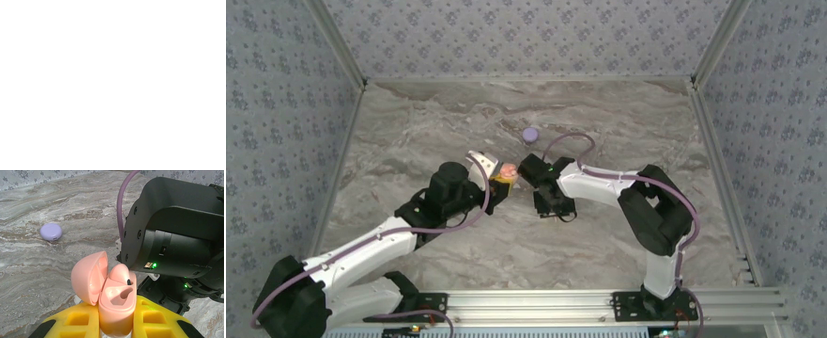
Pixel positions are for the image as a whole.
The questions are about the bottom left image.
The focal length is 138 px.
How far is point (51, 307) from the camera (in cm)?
24.0
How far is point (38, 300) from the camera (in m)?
0.24
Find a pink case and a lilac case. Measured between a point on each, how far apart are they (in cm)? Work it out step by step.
Pink case: at (116, 308), depth: about 6.7 cm
Lilac case: at (51, 232), depth: about 32.1 cm
Gap across the image: about 16.8 cm
Depth gap = 32.1 - 6.7 = 25.4 cm
Total distance = sqrt(gap across the image^2 + depth gap^2) = sqrt(16.8^2 + 25.4^2) = 30.5 cm
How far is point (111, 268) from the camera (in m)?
0.31
